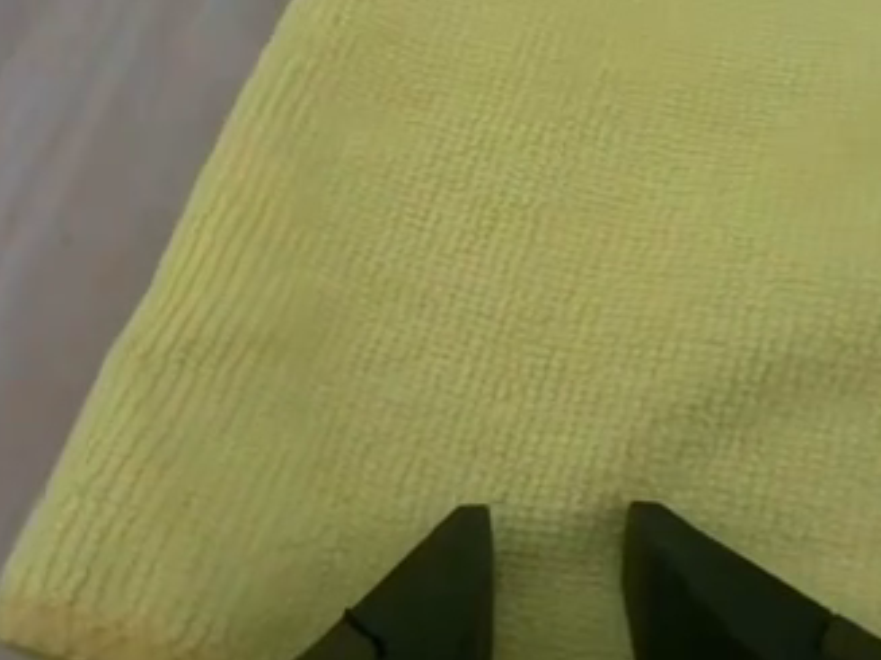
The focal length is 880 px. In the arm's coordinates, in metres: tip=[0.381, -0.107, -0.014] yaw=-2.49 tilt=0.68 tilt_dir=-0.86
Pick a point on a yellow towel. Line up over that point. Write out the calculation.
Yellow towel: at (747, 214)
Going straight down, the gripper lands at: (561, 550)
Offset right in the image ≈ 0.026 m
Offset up in the image ≈ 0.043 m
Image right, in the arm's axes = (cos(yaw), sin(yaw)) = (cos(-2.49), sin(-2.49)) = (-0.795, -0.606)
Image up, in the arm's axes = (-sin(yaw), cos(yaw)) = (0.606, -0.795)
Move = offset right * image right + offset up * image up = 0.026 * (-0.795, -0.606) + 0.043 * (0.606, -0.795) = (0.005, -0.050) m
New position = tip + move = (0.381, -0.107) + (0.005, -0.050) = (0.386, -0.157) m
Length of the move = sqrt(0.005^2 + (-0.050)^2) = 0.050 m
Lined up before the move (within 0.02 m)? 0.050 >= 0.02, so no
